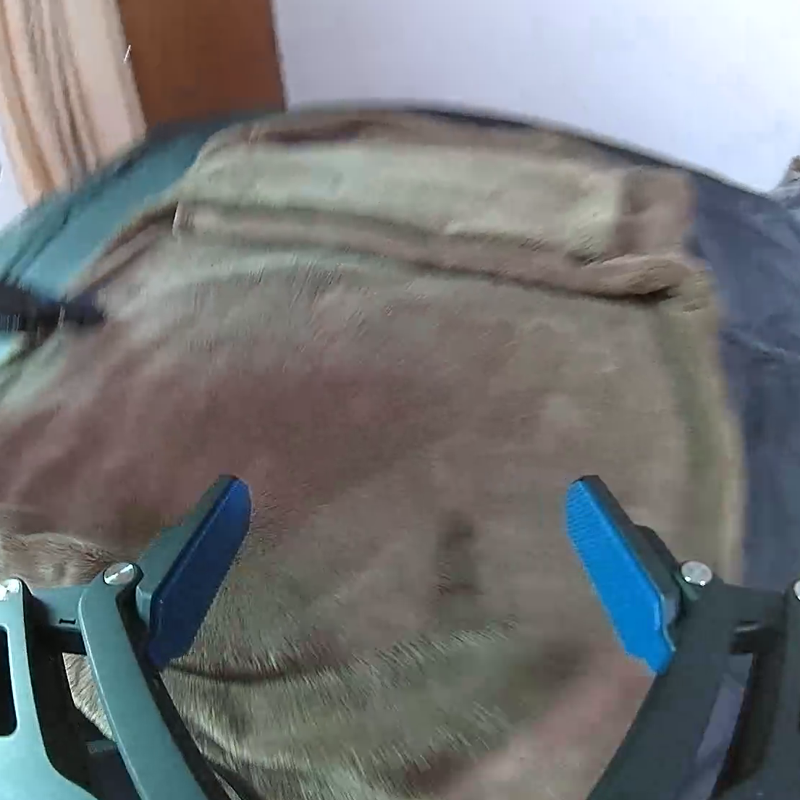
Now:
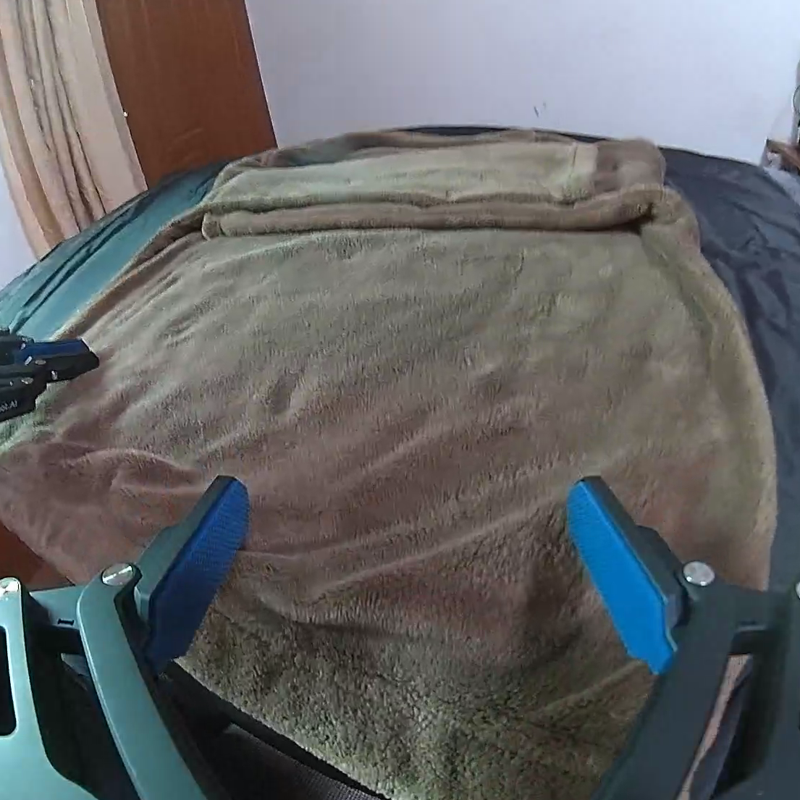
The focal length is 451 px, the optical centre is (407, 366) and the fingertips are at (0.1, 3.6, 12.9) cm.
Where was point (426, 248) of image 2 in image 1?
[411, 301]
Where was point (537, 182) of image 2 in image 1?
[549, 220]
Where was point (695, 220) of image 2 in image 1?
[718, 309]
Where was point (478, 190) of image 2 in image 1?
[481, 222]
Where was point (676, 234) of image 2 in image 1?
[695, 328]
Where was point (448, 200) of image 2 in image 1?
[445, 233]
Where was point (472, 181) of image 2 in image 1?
[476, 207]
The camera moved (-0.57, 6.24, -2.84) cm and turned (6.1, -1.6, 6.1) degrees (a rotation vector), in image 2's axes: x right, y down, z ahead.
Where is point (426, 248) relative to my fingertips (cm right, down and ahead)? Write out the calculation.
In image 1: (411, 301)
Lens distortion: small
With the camera's turn undone = (411, 301) rotated by (-6.1, 1.6, -6.1) degrees = (419, 349)
Shift in y = 349 - 248 = 101 px
Pixels from centre = 349 - 366 = -17 px
Depth = (focal length × move down - pixels from centre × move ahead) / shift = (451 × 6.24 - (-17) × (-2.84)) / 101 = (2814.24 - 48.28) / 101 = 2765.96 / 101 = 27.4 cm
Right of the camera ≈ 1.2 cm
Down from the camera ≈ -7.3 cm
From the fingertips = (right, down, depth) - fingertips = (1.2, -7.3, 27.4) - (0.1, 3.6, 12.9) = (1.1, -10.9, 14.5) cm
Between the fingers? no
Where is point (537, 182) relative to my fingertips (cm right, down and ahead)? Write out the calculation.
In image 1: (549, 220)
Lens distortion: too large to triangulate
Depth by eye ≈ 29.9 cm
Right of the camera ≈ 9.5 cm
Down from the camera ≈ -13.4 cm
From the fingertips = (right, down, depth) - fingertips = (9.5, -13.4, 29.9) - (0.1, 3.6, 12.9) = (9.4, -17.0, 17.0) cm
Between the fingers? no
